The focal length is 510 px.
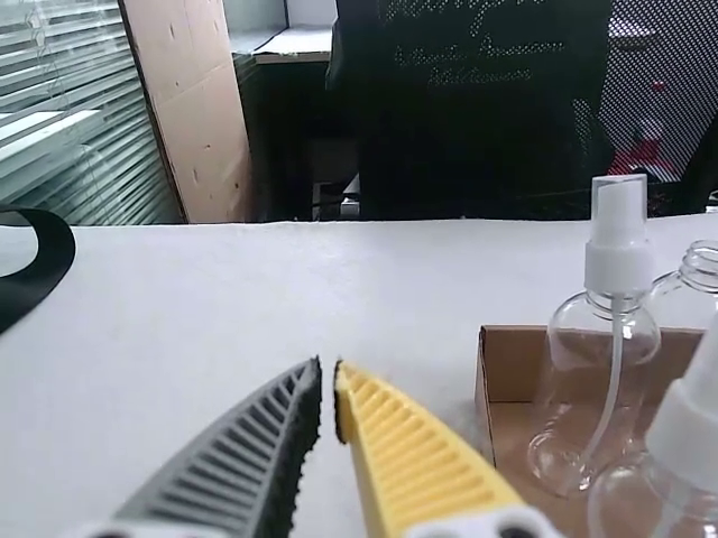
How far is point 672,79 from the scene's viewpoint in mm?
578

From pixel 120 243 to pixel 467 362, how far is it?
0.339 meters

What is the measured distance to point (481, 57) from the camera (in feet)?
1.797

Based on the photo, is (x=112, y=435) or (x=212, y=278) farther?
(x=212, y=278)

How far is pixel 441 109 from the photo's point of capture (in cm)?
58.8

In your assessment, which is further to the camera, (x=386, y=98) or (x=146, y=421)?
(x=386, y=98)

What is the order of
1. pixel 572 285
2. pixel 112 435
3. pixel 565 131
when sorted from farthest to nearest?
1. pixel 565 131
2. pixel 572 285
3. pixel 112 435

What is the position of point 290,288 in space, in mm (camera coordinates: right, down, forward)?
(-50, 20, 421)

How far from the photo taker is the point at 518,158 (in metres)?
0.610

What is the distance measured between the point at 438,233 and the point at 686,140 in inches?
14.32

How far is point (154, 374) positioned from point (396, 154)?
40.3cm

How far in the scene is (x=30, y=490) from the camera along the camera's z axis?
0.264 m

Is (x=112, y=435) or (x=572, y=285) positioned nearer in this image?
(x=112, y=435)

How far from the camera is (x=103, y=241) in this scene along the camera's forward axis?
486mm

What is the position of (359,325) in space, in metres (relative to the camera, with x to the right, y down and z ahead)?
(0.007, 0.045, 0.378)

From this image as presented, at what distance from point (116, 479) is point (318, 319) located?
6.64 inches

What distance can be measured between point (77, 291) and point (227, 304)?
12.7 centimetres

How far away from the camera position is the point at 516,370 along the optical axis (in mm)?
283

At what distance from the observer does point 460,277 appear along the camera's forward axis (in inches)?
16.85

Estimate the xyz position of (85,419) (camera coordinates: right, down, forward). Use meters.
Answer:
(-0.160, 0.094, 0.310)

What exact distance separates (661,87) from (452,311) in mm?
415

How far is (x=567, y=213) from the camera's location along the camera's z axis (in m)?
0.629

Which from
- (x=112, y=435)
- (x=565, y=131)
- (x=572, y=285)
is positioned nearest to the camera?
(x=112, y=435)
